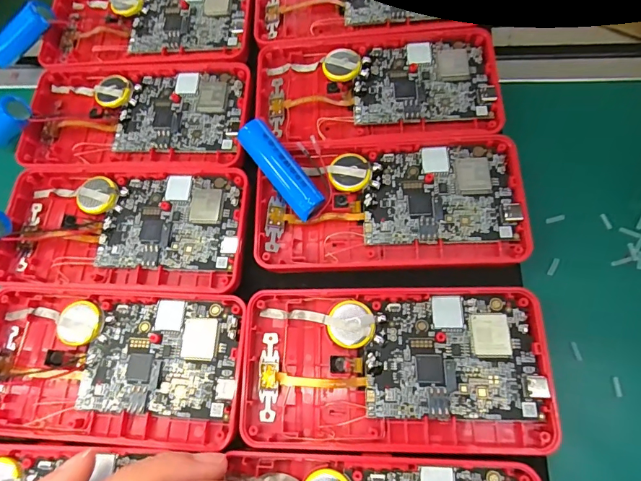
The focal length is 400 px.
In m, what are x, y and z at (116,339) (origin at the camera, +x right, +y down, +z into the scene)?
(-0.091, 0.044, 0.180)

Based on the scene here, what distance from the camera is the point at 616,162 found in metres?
0.204

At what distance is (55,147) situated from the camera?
21.8 cm

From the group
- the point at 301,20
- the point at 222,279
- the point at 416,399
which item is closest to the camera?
the point at 416,399

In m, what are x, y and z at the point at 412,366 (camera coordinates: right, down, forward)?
(0.037, 0.051, 0.163)

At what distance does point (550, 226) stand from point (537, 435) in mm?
97

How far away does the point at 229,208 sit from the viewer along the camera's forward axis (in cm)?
19.5

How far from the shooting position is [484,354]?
0.161 meters

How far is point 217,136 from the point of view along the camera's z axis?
0.209 m

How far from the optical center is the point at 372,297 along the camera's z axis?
0.567 feet

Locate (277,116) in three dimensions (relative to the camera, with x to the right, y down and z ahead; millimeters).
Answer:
(-23, -65, 212)

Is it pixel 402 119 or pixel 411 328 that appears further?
pixel 402 119

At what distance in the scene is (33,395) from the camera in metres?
0.179

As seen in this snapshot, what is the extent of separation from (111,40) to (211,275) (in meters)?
0.164

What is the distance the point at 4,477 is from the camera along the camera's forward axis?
161 mm

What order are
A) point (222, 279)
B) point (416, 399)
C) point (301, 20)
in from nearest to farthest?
1. point (416, 399)
2. point (222, 279)
3. point (301, 20)

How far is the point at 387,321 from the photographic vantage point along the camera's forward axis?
0.560 ft

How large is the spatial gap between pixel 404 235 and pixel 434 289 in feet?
0.093

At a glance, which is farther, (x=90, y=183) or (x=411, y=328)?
(x=90, y=183)

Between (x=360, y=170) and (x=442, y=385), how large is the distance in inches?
3.94

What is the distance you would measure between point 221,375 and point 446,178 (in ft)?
0.441

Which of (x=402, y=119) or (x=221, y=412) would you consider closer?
(x=221, y=412)

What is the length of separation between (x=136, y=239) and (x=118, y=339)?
0.047 metres
